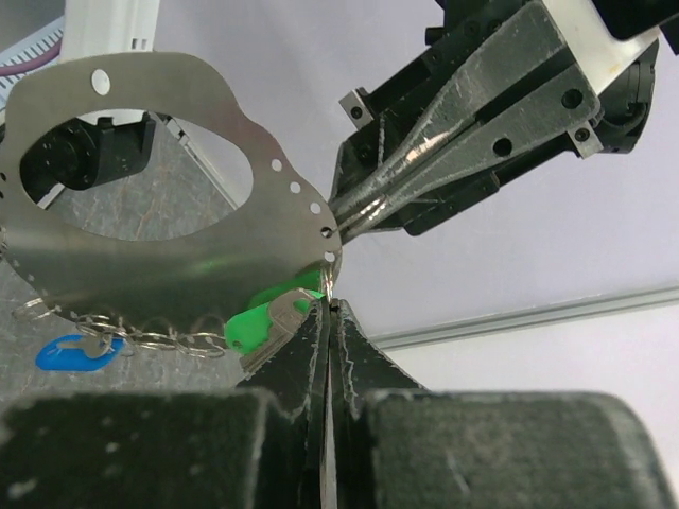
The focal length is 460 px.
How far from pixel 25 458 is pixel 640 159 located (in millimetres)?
821

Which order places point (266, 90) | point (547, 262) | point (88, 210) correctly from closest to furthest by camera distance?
1. point (88, 210)
2. point (266, 90)
3. point (547, 262)

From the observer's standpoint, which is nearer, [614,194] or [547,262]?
[614,194]

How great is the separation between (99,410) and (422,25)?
0.653m

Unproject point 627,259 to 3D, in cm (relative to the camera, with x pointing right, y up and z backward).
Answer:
(51.6, -0.9, -82.1)

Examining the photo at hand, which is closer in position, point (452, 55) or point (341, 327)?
point (341, 327)

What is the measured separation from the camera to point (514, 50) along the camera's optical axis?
177 millimetres

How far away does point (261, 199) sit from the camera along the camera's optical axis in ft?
0.505

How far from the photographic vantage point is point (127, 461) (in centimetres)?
3.0

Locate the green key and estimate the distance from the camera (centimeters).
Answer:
(254,323), 16.1 centimeters

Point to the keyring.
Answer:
[152, 270]

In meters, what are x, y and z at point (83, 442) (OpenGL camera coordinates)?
(-0.018, -0.013, -0.031)

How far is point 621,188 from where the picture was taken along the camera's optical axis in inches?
28.41

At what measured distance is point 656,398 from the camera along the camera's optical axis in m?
0.761

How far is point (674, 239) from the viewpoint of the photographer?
776mm

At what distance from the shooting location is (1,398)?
38.7 centimetres

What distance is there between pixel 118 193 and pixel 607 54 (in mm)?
523

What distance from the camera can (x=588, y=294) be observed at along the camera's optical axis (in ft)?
2.930
